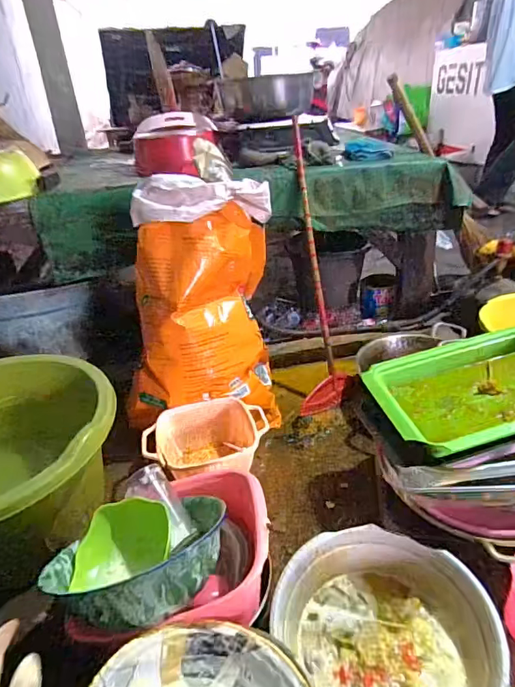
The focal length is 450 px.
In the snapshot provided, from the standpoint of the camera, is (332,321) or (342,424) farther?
(332,321)

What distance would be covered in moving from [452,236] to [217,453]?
1.13 m

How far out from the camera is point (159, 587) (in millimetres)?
602

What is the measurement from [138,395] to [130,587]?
2.023 feet

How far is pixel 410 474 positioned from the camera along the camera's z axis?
0.82 meters

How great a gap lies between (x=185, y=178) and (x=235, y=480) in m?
0.67

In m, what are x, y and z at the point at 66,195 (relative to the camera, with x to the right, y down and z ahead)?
(-0.526, -0.406, 1.251)

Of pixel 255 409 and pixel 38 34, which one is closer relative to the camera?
pixel 255 409

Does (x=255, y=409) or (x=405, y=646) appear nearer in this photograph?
(x=405, y=646)

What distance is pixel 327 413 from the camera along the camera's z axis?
49.59 inches

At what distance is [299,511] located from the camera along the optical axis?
1025 mm

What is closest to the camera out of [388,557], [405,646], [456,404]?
[405,646]

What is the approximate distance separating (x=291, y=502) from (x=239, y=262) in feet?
1.94

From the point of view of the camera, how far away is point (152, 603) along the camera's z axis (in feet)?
1.96

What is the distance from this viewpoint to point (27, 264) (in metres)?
1.29

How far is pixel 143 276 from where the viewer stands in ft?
3.75

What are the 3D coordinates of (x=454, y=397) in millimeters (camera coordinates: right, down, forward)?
(417, 115, 962)

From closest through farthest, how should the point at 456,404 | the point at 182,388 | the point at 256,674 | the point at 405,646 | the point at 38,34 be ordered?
the point at 256,674
the point at 405,646
the point at 456,404
the point at 182,388
the point at 38,34

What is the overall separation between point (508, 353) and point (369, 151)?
829 mm

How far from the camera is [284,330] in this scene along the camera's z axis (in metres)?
1.61

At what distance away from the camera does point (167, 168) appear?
1.41 meters

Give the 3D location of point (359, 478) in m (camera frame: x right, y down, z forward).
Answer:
(0.237, 0.313, 1.058)

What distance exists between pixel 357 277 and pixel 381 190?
0.38 meters
